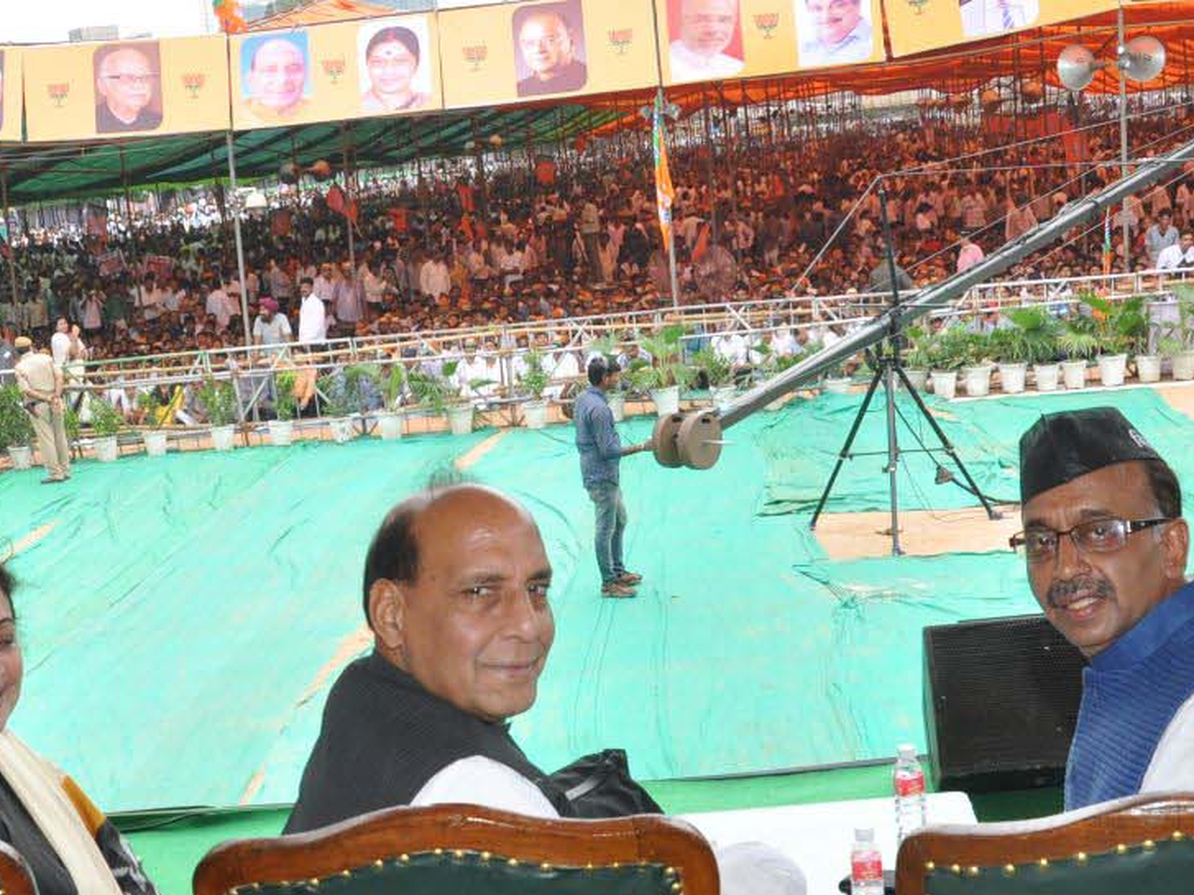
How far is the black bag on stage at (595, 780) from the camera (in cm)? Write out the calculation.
Endpoints: (543, 783), (662, 812)
True size ≈ 13.8 cm
Size in the image = √((662 - 543)² + (812 - 783)²) = 122 px
Focal length ≈ 1740 px
Depth = focal length × true size / size in the image = 1740 × 13.8 / 122 = 196.8 cm
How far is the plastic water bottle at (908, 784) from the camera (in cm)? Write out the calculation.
Endpoints: (908, 744), (912, 833)
True size ≈ 15.3 cm
Size in the image = √((912 - 908)² + (833 - 744)²) = 89 px
Depth = focal length × true size / size in the image = 1740 × 15.3 / 89 = 299.1 cm
